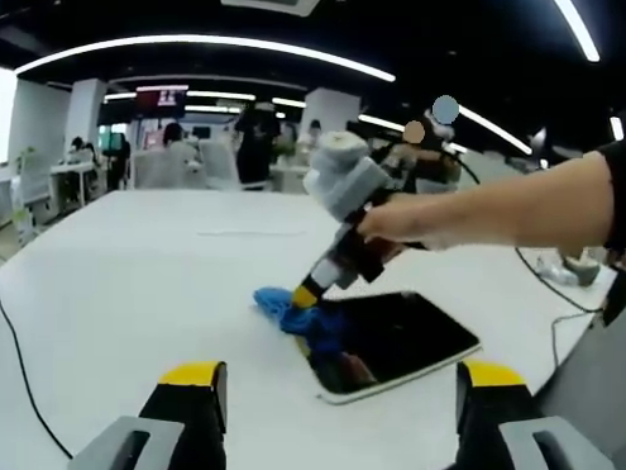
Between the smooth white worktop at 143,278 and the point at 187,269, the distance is 77 mm.
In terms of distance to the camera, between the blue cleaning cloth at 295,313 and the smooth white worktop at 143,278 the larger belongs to the smooth white worktop.
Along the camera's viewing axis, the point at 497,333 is 301 mm out.
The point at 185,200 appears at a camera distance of 873 mm.
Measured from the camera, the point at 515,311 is 367 mm away.
